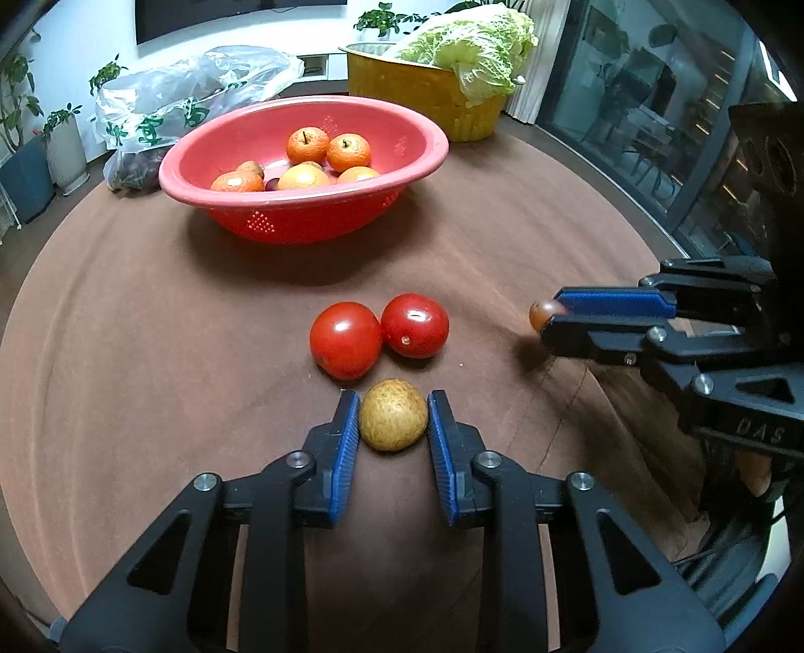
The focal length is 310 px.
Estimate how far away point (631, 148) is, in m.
1.599
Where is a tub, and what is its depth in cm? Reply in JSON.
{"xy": [427, 96], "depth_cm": 26.6}
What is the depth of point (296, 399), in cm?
12.9
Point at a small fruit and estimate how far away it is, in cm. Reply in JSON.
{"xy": [393, 414], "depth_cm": 10.7}
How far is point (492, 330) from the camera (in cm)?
16.0
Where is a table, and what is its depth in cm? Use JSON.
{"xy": [151, 312], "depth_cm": 14.3}
